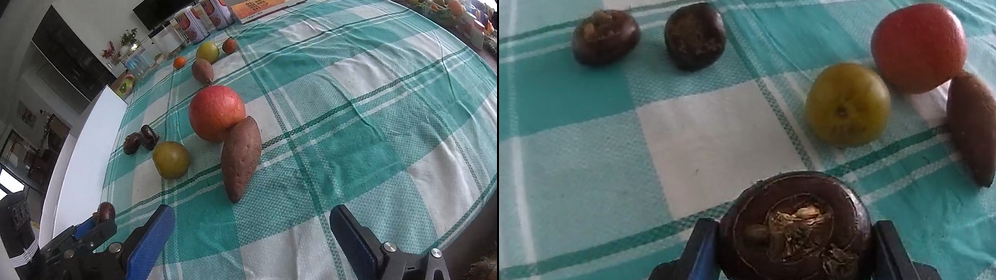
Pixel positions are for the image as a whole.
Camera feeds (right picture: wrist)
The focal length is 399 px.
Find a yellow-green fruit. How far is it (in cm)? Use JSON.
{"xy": [846, 103], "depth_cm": 21.6}
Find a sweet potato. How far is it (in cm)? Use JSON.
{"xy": [974, 127], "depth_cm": 24.4}
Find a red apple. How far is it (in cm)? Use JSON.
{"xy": [918, 47], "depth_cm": 24.6}
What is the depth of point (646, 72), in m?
0.24
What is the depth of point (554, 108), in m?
0.21
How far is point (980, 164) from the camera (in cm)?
23.8
